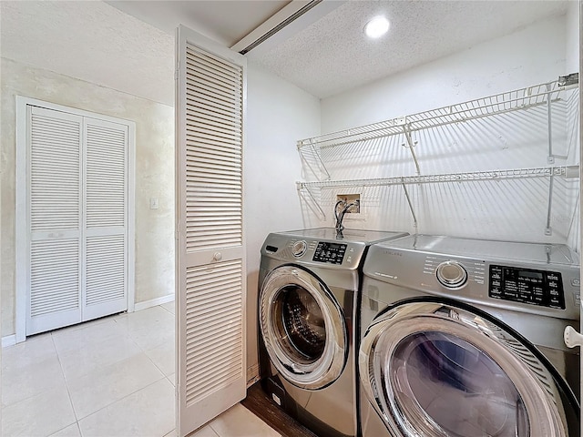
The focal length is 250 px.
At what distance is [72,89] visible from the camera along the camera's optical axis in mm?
2533

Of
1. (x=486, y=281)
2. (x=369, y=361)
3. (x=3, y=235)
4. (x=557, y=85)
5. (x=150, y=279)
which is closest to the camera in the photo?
(x=486, y=281)

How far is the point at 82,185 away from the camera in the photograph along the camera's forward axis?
2.63 meters

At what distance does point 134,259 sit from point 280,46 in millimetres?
2769

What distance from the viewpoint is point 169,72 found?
2.38 m

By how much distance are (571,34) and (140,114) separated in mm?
3654

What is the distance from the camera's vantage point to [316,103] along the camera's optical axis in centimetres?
240

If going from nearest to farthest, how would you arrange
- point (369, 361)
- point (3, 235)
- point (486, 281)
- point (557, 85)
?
1. point (486, 281)
2. point (369, 361)
3. point (557, 85)
4. point (3, 235)

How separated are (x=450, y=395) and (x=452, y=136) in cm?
151

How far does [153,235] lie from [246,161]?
214cm

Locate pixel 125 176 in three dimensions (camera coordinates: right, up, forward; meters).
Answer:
(-1.92, 0.49, 2.90)

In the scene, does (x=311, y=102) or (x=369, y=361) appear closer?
(x=369, y=361)

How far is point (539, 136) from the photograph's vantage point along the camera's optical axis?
142 centimetres

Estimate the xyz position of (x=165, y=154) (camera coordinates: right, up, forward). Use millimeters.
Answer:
(-1642, 836, 3270)

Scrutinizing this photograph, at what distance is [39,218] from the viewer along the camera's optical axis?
94.5 inches

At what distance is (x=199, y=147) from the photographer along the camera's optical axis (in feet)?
4.69

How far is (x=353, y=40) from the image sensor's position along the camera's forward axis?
1581 millimetres

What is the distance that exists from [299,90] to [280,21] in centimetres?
85

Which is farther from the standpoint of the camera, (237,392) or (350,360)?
(237,392)

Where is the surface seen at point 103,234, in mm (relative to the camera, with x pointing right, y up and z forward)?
(-2075, -176, 2771)

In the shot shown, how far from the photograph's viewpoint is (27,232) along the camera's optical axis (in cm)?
234

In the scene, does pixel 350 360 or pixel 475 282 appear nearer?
pixel 475 282

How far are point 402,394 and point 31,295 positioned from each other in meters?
3.21
